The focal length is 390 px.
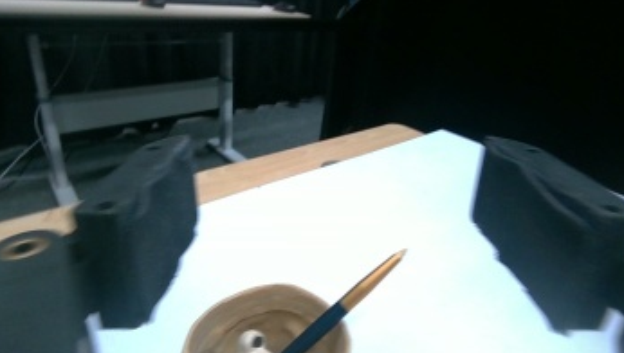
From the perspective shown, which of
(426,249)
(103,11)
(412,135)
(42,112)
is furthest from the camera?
(42,112)

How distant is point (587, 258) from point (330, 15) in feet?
9.129

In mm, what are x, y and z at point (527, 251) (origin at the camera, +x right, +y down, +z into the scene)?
(48, 17, 88)

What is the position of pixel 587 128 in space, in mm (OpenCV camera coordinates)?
(668, -116, 949)

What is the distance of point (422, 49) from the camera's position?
1.353 meters

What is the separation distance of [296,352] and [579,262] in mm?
157

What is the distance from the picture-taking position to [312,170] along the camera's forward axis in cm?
51.3

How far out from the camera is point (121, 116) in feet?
5.530

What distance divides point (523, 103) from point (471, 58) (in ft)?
0.724

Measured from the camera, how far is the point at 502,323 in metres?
0.307

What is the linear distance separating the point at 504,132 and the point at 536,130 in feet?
0.317

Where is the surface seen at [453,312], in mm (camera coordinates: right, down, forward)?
(113, 109, 312)

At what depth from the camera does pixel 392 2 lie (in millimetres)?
1395

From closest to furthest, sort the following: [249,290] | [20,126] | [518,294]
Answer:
[249,290]
[518,294]
[20,126]

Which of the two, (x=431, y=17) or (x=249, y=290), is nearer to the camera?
(x=249, y=290)

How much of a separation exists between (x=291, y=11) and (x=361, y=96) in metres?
0.437

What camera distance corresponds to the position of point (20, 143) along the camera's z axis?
5.856 feet

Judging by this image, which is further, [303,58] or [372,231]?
[303,58]

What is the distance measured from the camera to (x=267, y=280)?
0.322 m

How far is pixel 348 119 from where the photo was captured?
163.8 cm

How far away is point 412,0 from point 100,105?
1.289 meters

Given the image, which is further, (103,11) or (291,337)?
(103,11)

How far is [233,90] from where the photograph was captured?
8.104 feet
